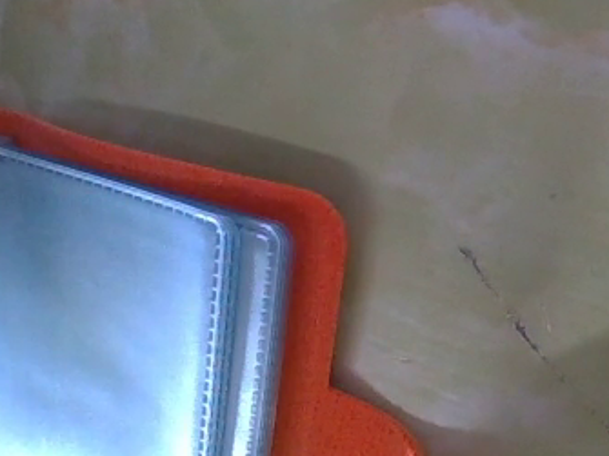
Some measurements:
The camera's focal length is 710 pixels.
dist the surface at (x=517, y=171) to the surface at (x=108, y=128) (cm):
7.2
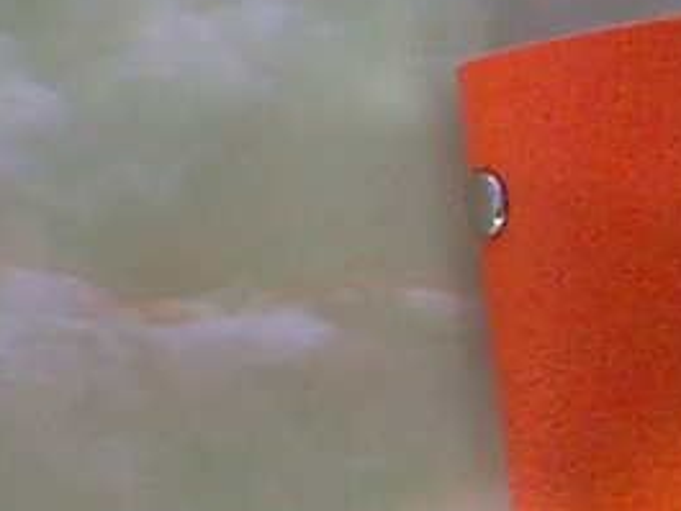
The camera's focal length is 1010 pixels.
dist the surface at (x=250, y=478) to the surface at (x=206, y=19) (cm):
4.7
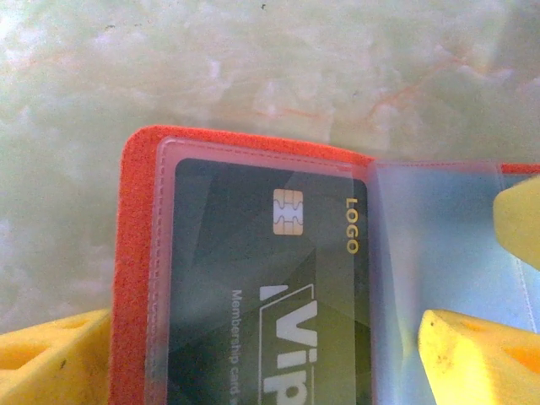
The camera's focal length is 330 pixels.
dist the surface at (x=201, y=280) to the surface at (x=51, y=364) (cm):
3.1
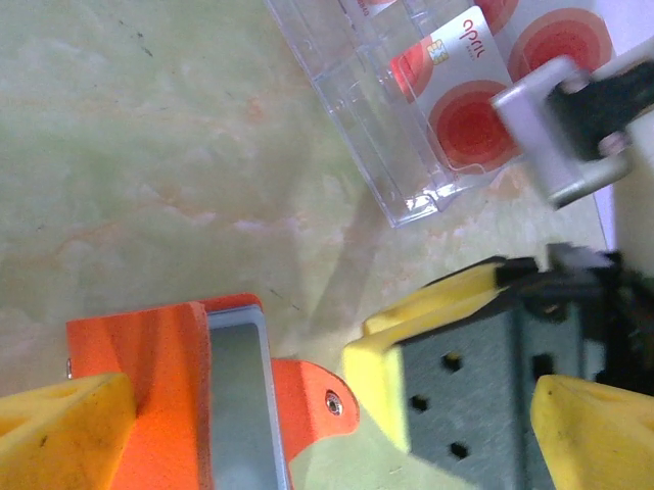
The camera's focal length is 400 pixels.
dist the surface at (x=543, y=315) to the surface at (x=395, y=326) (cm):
5.1
